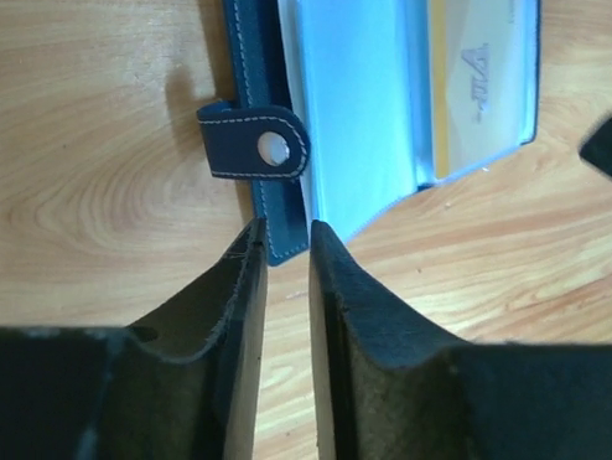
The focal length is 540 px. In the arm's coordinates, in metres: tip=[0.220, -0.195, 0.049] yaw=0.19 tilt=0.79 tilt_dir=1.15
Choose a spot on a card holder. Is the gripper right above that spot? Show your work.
Card holder: pixel (254, 134)
Spot straight below the gripper: (221, 187)
Error right in the image ~ -0.004 m
Error up in the image ~ 0.026 m
Image right, in the arm's axes = (cos(yaw), sin(yaw)) = (cos(0.19), sin(0.19)) = (0.982, 0.189)
Image up, in the arm's axes = (-sin(yaw), cos(yaw)) = (-0.189, 0.982)
Move = error right * image right + error up * image up = -0.004 * (0.982, 0.189) + 0.026 * (-0.189, 0.982) = (-0.009, 0.025) m
Goal = tip + move = (0.220, -0.195) + (-0.009, 0.025) = (0.211, -0.170) m
Distance to move = sqrt((-0.009)**2 + 0.025**2) = 0.027 m
Lined up (within 0.02 m)? 0.027 >= 0.02, so no
